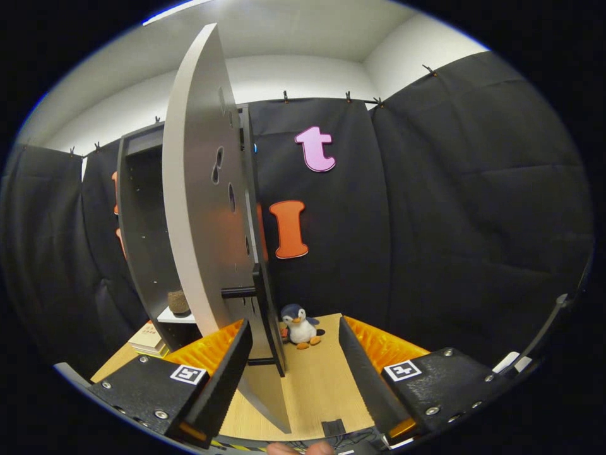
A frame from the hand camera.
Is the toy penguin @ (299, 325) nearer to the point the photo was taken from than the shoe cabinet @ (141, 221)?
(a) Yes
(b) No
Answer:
b
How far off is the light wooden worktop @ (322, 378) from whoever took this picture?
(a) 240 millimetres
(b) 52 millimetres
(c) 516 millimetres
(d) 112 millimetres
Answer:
c
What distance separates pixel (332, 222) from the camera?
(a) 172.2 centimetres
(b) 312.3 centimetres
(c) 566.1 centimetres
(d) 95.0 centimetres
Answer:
d
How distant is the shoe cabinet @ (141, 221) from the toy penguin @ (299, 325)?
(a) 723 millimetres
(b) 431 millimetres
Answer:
a
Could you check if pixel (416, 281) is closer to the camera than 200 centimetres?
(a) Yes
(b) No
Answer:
a
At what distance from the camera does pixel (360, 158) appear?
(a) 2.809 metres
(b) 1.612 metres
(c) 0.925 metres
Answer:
c
